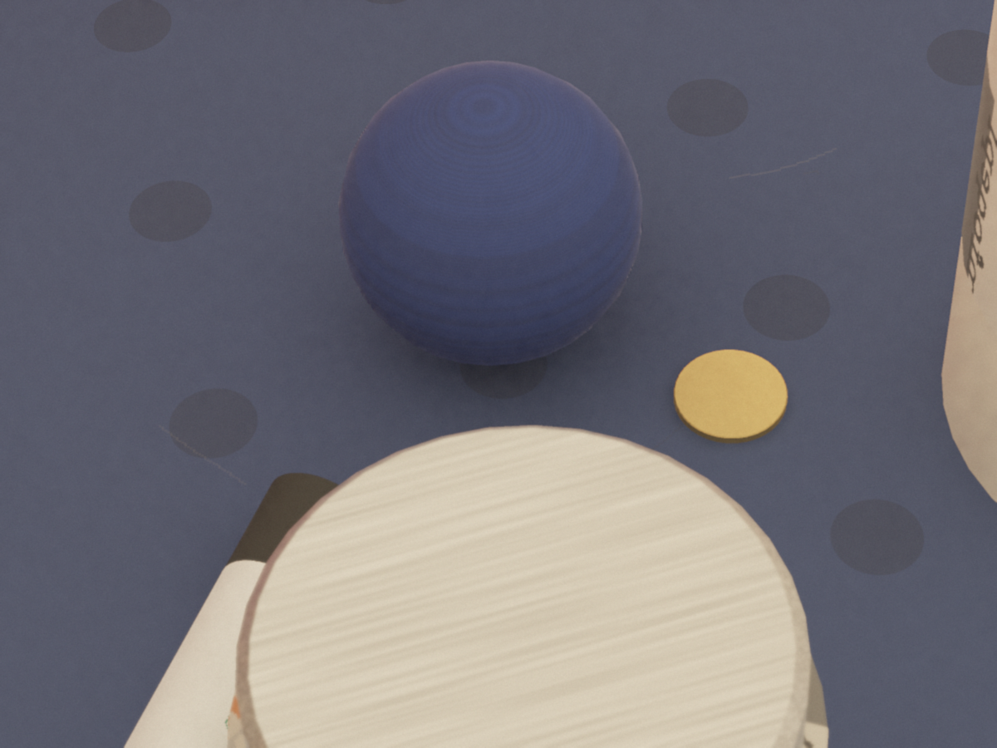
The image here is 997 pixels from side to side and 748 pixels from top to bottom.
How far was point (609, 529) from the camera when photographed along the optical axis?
1.153 ft

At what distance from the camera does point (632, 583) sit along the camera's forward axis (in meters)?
0.35

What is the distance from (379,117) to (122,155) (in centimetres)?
8.4

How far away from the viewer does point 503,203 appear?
46.4cm

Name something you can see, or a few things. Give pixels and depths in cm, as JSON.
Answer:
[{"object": "coin", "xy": [730, 396], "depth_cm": 49.6}]

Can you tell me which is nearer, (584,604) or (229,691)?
(584,604)

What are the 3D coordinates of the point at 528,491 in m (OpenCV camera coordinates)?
(0.004, 0.016, 0.356)

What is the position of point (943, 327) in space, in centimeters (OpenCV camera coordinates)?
(8.6, -0.9, 50.7)

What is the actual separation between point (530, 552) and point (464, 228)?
0.12 m

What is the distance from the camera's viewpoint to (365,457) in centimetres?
49.3

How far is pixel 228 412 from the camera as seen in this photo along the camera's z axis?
0.50 meters

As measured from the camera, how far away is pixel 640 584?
0.35 meters

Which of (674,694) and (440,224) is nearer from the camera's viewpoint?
(674,694)

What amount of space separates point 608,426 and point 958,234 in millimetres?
84

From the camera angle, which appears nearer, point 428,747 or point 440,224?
point 428,747

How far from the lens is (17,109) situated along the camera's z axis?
0.56 metres

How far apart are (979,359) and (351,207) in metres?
0.12

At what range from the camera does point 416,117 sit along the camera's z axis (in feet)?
1.55
